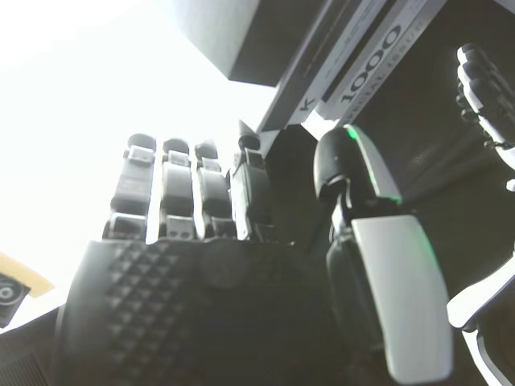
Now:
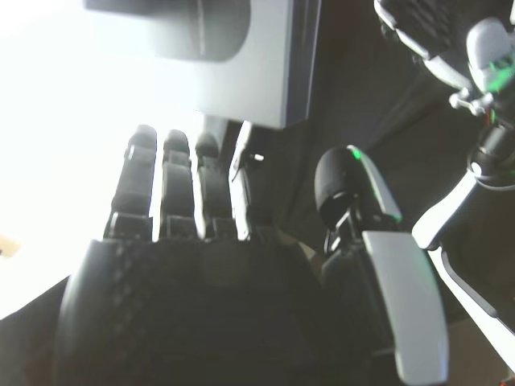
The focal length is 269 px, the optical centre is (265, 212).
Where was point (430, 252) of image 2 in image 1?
[464, 333]
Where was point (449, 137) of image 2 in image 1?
[485, 207]
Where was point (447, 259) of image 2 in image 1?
[483, 344]
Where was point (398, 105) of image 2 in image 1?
[435, 168]
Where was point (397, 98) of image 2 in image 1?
[435, 161]
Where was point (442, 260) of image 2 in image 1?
[478, 343]
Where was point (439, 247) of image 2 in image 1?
[476, 329]
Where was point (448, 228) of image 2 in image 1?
[486, 310]
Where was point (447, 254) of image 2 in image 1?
[484, 339]
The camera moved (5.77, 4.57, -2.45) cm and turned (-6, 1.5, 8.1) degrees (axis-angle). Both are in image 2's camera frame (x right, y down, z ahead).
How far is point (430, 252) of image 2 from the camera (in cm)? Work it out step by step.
Match in image 1: (464, 333)
Lens distortion: too large to triangulate
Estimated depth ≈ 64.0 cm
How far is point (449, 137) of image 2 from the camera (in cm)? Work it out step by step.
Match in image 1: (485, 207)
Lens distortion: too large to triangulate
Estimated depth ≈ 83.9 cm
